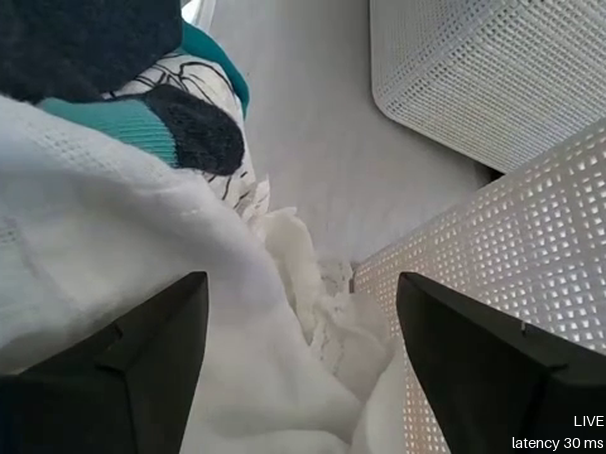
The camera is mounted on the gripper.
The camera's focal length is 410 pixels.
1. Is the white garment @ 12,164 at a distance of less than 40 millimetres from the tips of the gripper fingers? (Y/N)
N
